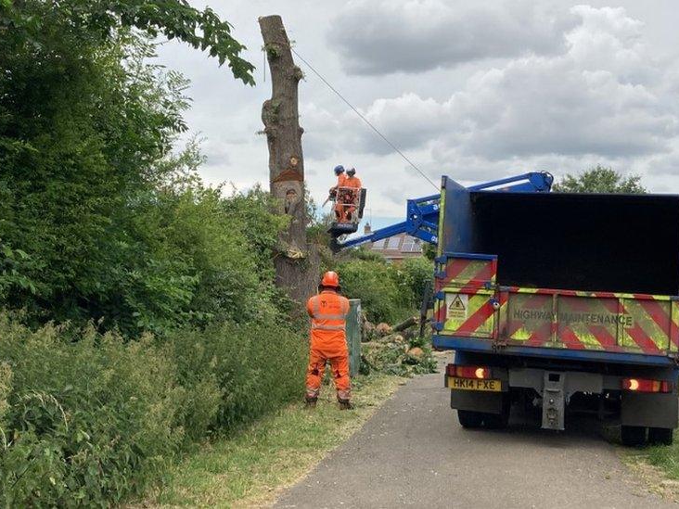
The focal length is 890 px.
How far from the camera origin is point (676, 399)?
8.89 meters

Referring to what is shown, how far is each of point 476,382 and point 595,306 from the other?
4.85 feet

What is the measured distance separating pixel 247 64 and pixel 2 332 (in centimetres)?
436

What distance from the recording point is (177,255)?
1158 centimetres

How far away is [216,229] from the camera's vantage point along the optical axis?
41.8 ft

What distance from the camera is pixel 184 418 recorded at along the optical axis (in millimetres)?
7700

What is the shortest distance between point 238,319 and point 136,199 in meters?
3.02

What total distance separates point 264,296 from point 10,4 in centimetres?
809

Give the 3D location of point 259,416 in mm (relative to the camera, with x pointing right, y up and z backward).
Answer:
(-852, -1726, -9535)

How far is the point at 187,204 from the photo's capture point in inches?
473

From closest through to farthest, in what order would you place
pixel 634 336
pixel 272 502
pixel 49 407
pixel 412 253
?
1. pixel 49 407
2. pixel 272 502
3. pixel 634 336
4. pixel 412 253

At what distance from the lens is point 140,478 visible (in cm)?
583

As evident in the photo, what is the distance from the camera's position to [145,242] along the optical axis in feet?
34.5

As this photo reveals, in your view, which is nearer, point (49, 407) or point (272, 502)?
point (49, 407)

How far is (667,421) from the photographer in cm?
887

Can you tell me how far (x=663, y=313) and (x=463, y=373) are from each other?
83.2 inches

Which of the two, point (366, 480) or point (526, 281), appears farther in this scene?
point (526, 281)

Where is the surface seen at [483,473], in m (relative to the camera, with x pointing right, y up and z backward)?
(1.21, -1.84, -7.48)

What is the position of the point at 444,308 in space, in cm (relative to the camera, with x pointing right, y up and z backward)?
(108, -55, -911)

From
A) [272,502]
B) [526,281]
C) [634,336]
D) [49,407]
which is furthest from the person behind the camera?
[526,281]

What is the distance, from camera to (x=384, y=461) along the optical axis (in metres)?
7.94

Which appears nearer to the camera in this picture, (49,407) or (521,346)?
(49,407)

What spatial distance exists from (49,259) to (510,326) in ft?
14.8
